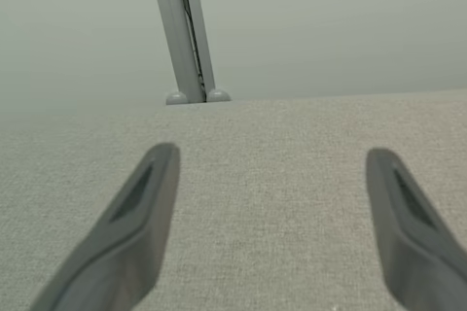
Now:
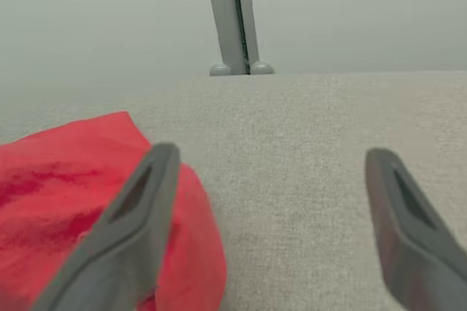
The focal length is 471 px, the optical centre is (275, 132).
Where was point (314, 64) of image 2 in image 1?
[270, 91]
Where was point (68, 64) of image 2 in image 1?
[21, 97]
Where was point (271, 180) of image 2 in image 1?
[214, 208]
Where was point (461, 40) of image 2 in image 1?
[411, 63]
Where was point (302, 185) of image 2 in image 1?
[243, 212]
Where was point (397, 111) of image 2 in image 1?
[341, 134]
